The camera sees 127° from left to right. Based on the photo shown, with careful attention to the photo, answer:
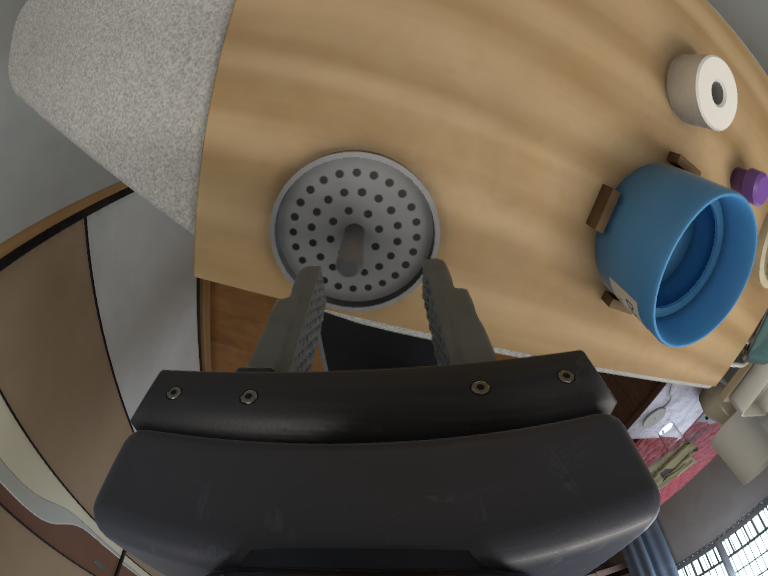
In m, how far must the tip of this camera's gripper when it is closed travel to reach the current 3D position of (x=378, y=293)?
0.073

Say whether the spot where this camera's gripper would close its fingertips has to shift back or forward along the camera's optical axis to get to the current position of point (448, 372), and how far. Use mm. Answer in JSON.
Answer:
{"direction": "back", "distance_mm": 89}

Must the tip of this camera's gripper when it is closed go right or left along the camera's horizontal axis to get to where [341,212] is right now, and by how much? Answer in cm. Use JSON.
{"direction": "left", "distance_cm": 2.1}

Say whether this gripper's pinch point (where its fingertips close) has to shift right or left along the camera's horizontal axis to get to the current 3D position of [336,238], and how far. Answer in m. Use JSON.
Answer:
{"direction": "left", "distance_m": 0.025}

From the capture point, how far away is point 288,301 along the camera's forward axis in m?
0.130

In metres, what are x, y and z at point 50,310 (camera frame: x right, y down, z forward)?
(-0.556, 0.038, 0.389)

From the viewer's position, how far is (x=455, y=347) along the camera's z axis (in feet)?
0.336

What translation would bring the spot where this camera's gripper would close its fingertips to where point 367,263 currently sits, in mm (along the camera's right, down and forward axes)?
(-6, -13, 62)

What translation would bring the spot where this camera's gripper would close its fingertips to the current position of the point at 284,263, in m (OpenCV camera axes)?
(-0.059, -0.013, 0.055)

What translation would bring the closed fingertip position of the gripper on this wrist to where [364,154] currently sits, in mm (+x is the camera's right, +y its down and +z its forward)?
(-6, -71, 20)

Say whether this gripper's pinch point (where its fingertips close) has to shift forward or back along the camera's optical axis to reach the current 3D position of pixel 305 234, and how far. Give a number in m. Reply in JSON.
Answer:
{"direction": "forward", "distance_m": 0.051}

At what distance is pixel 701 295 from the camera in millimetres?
197

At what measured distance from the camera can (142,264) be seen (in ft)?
2.286

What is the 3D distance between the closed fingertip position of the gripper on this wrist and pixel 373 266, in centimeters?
6.4

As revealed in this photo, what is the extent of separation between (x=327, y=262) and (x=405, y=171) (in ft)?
0.257

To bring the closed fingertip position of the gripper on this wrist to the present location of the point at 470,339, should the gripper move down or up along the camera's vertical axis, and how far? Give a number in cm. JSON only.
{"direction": "down", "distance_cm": 1.9}

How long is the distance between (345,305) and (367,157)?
9.9 centimetres

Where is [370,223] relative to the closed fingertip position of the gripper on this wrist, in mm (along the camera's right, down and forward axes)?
(-3, -37, 48)

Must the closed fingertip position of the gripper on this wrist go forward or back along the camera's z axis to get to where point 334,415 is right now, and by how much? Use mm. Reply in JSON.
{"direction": "back", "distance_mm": 98}

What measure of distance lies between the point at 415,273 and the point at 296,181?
0.318 feet
